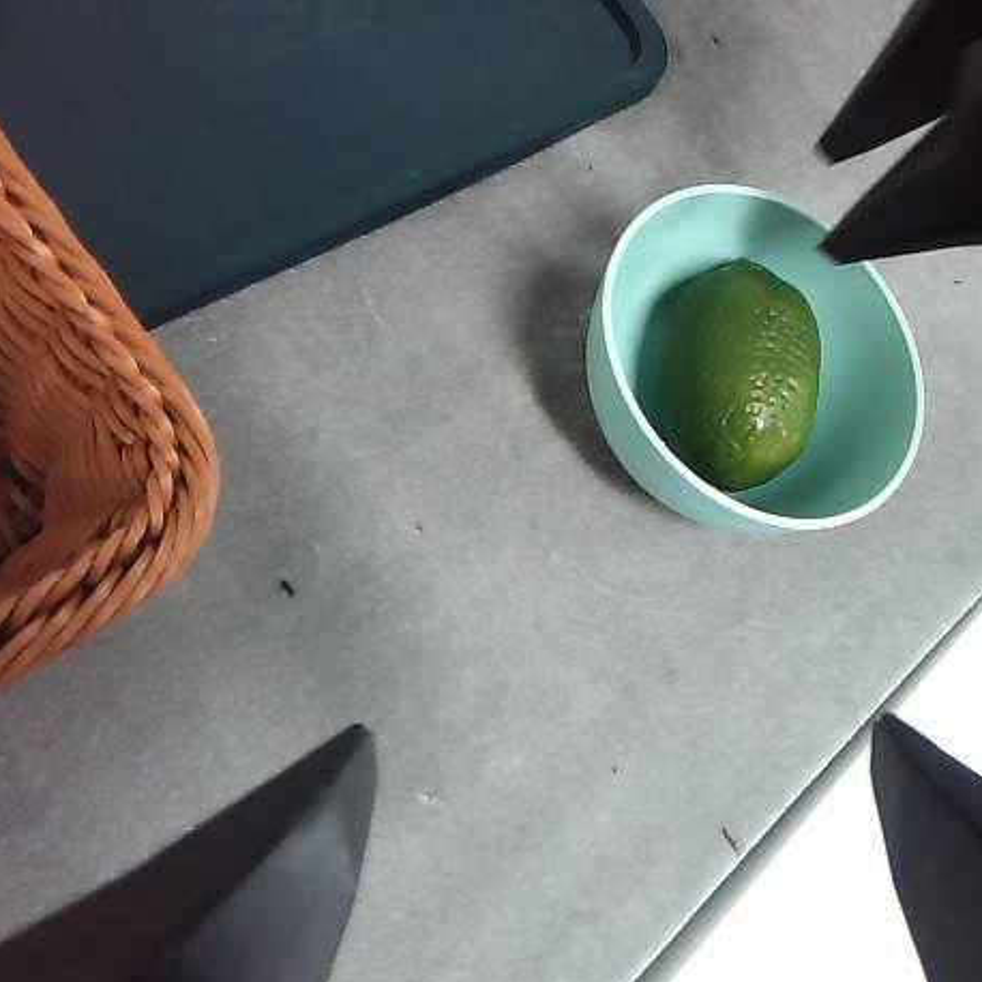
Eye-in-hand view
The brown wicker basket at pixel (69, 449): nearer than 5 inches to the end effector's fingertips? nope
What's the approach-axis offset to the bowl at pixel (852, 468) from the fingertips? 8.4 inches
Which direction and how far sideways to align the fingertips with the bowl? 3.0 inches to the right
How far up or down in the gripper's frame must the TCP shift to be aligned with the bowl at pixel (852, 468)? 1.2 inches down
